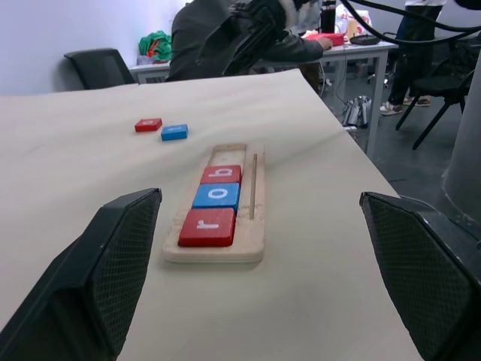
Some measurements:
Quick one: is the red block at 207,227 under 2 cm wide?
no
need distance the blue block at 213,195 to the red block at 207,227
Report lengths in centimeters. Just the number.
3.6
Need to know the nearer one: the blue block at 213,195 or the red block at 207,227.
red block
